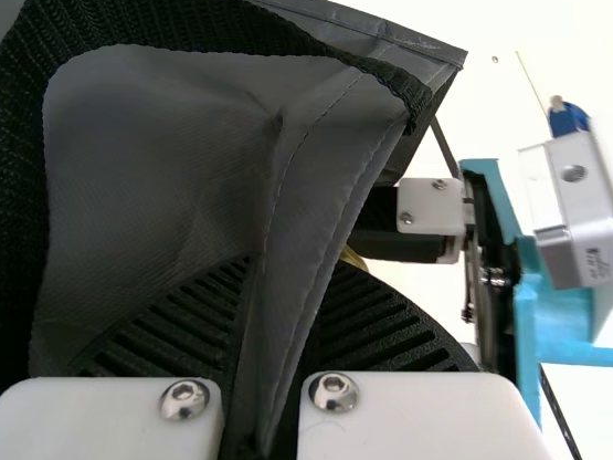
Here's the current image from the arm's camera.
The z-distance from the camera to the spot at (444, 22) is 55.8 centimeters.
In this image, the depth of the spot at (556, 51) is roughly 68.0 centimeters.
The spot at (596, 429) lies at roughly 52.9 centimeters from the camera.
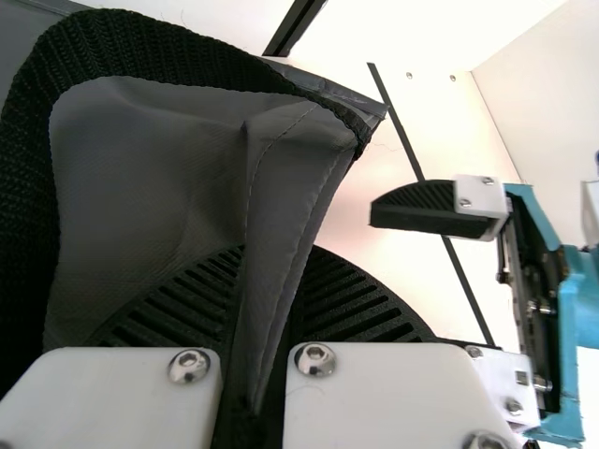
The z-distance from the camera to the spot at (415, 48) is 57.3 centimeters.
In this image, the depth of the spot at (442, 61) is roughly 65.0 centimeters.
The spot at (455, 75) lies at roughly 69.5 centimeters from the camera.
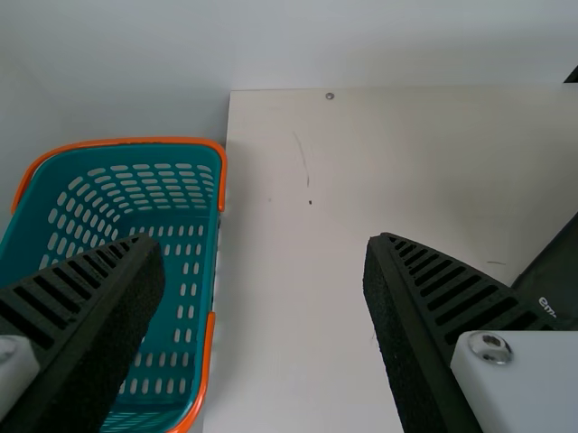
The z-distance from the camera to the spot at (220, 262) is 45.6 centimeters.
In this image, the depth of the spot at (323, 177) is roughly 50.9 centimeters.
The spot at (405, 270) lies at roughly 9.8 centimeters from the camera.
